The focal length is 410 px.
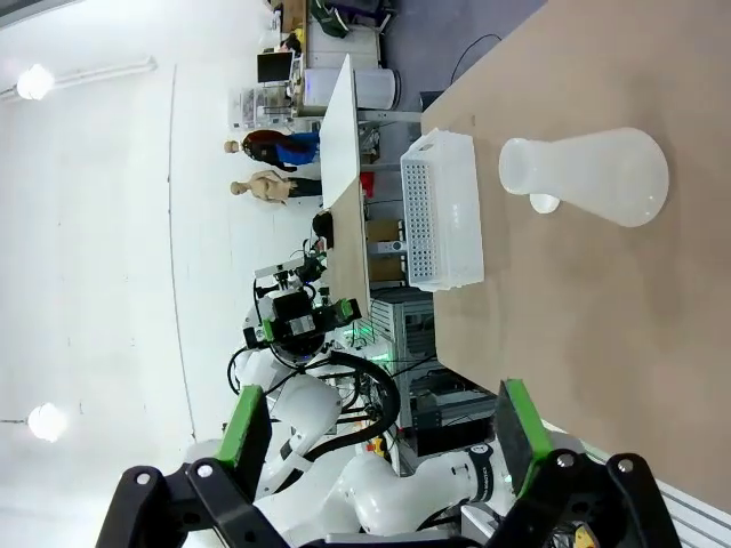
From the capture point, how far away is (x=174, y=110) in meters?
4.17

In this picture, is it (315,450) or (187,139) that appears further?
(187,139)

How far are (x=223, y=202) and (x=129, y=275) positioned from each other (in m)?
1.32

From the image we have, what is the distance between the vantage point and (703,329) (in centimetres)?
29.3

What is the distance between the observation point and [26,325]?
349.5 centimetres

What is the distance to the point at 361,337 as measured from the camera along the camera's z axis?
2.32 m

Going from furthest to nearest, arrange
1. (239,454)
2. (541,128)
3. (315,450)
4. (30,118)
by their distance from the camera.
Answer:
1. (30,118)
2. (315,450)
3. (541,128)
4. (239,454)

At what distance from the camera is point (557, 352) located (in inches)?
20.51

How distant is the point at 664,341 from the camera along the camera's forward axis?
0.34 meters

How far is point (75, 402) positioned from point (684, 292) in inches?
199.25

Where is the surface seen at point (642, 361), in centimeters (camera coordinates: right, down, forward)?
(29.6, 8.6, 37.2)

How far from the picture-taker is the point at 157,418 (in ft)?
13.23

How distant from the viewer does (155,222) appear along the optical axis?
4104 mm

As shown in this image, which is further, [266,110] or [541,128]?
[266,110]

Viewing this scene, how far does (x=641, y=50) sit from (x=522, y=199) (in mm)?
293

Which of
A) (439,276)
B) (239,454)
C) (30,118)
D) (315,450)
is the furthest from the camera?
(30,118)

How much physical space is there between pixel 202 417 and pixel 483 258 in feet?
14.48

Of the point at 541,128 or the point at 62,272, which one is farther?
the point at 62,272

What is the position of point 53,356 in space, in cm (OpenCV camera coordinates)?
(-347.7, 83.2, 360.4)

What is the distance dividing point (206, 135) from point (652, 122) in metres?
4.74

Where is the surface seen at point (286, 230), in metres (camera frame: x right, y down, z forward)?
(-0.934, -0.594, 4.685)

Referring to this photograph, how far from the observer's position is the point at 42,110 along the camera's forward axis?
11.809 feet

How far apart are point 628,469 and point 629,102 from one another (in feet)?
1.38
